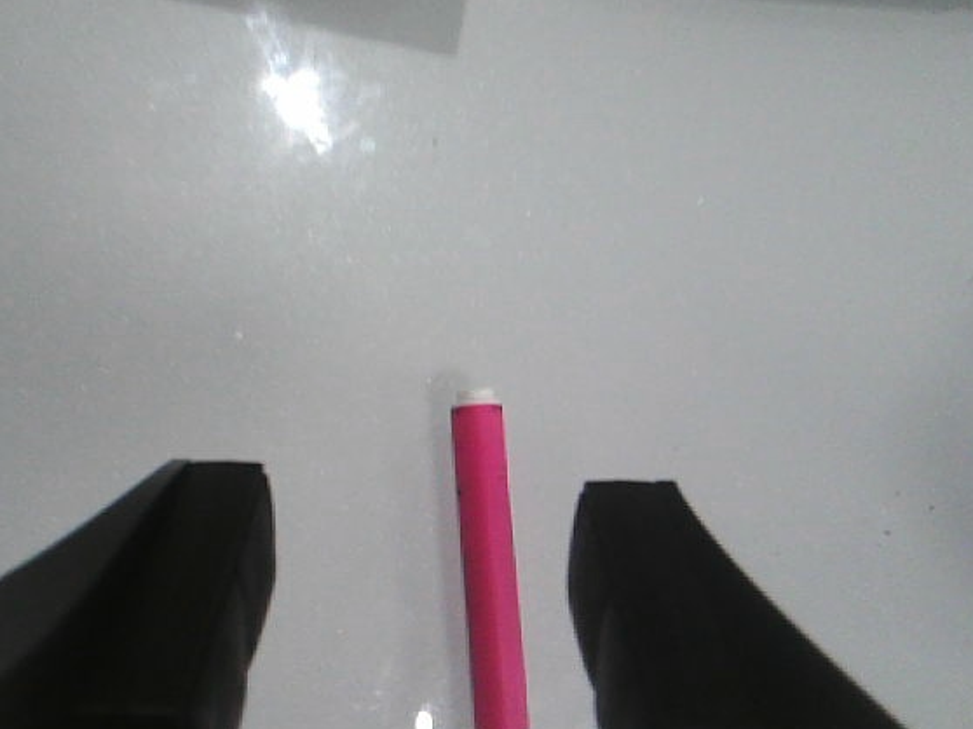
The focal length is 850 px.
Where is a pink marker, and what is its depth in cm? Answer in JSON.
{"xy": [476, 415], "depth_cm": 25.3}
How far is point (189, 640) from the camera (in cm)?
8.2
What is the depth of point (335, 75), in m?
0.285
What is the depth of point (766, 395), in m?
0.275
